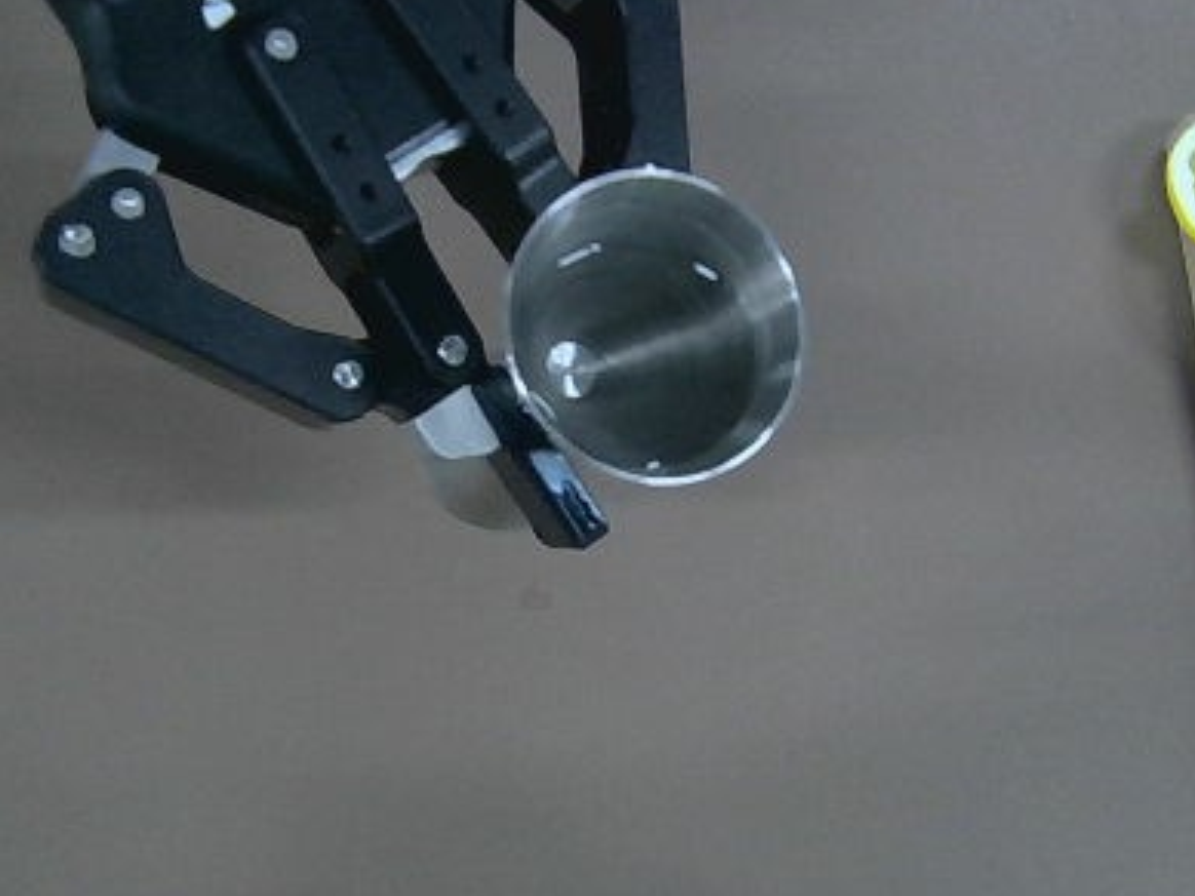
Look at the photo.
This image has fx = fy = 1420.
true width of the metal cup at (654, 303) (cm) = 5
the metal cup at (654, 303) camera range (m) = 0.24
